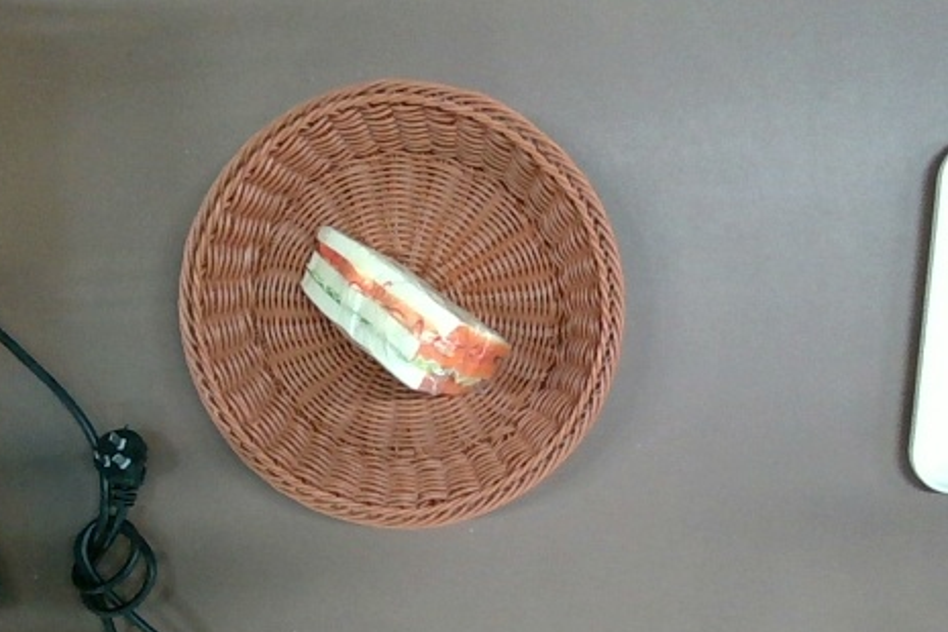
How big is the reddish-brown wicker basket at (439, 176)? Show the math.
Physical span: about 29.0 cm
Opposite edges: (377, 525), (426, 85)
Apparent span = sqrt((426 - 377)^2 + (525 - 85)^2) = 443 px
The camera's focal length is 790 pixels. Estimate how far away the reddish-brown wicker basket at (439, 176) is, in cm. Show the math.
Distance = focal length * physical span / apparent span = 790 * 29.0 / 443 = 51.7 cm
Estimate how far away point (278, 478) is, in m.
0.537
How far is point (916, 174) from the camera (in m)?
0.570
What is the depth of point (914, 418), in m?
0.594
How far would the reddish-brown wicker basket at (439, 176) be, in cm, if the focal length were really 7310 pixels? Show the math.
Distance = focal length * physical span / apparent span = 7310 * 29.0 / 443 = 478.5 cm
